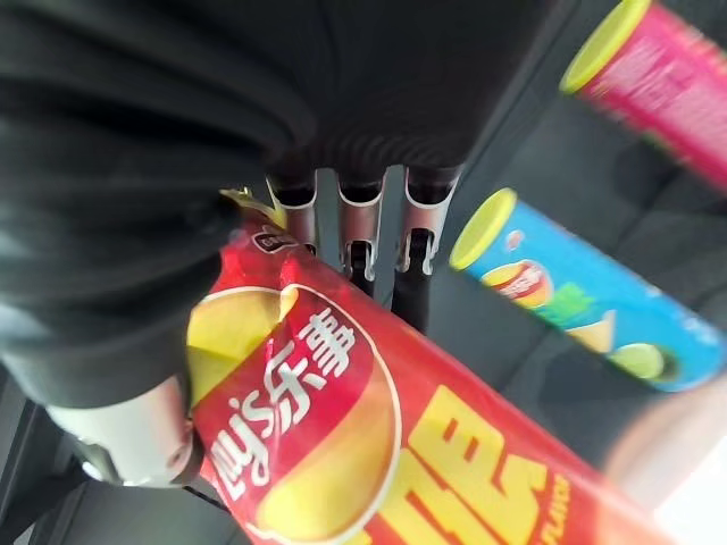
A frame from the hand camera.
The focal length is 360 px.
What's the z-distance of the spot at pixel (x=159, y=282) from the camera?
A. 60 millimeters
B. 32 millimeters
A

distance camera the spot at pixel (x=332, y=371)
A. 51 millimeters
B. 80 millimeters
B

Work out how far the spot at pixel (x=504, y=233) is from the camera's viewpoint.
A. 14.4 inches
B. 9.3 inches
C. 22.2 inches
B

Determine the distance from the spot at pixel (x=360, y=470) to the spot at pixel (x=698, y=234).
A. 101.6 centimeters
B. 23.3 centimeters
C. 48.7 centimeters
C

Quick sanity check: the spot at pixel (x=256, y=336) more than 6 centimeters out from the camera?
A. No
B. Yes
B

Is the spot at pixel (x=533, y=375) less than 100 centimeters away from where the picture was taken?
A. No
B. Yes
B

